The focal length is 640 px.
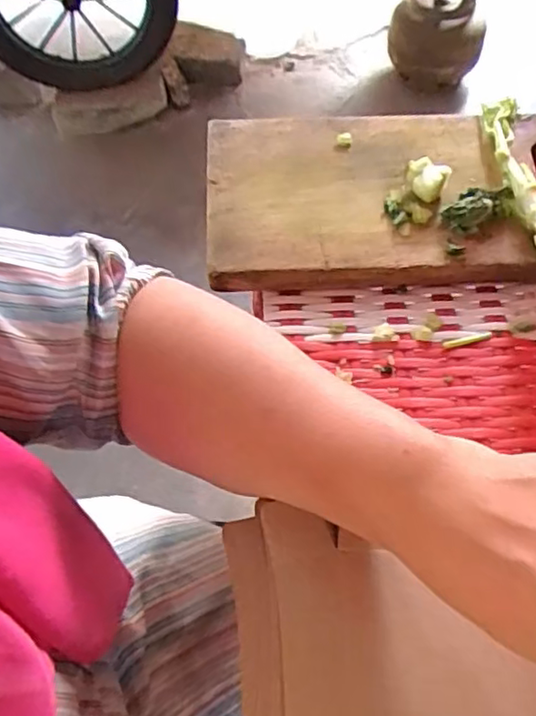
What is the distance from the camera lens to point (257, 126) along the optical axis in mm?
453

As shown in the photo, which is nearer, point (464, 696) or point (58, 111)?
point (464, 696)

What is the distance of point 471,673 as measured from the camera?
0.884ft

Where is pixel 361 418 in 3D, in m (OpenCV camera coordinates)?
(0.038, 0.025, 0.261)

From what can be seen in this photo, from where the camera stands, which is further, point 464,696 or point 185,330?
point 185,330

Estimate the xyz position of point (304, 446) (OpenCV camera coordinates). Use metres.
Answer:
(0.016, 0.037, 0.269)

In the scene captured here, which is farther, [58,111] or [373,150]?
[58,111]

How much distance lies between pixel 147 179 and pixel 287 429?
1378mm

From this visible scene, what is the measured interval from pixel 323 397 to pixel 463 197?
20.0 cm

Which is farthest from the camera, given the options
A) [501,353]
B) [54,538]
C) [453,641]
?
[501,353]

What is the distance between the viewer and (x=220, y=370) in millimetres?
298

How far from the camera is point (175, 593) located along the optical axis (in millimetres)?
486

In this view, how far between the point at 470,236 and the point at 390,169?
0.074 meters

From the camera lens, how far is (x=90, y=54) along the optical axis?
4.980 ft

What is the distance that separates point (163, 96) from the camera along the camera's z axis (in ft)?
4.983

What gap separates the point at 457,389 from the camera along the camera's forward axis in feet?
1.175

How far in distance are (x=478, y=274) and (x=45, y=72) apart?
144.0cm

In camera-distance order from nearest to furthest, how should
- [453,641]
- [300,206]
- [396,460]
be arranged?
[396,460]
[453,641]
[300,206]

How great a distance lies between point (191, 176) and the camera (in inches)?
57.39

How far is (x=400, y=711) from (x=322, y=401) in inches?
5.14

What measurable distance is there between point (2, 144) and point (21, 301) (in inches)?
62.46

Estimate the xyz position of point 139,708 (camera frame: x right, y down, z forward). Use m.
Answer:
(-0.078, 0.213, 0.400)

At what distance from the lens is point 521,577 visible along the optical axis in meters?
0.212
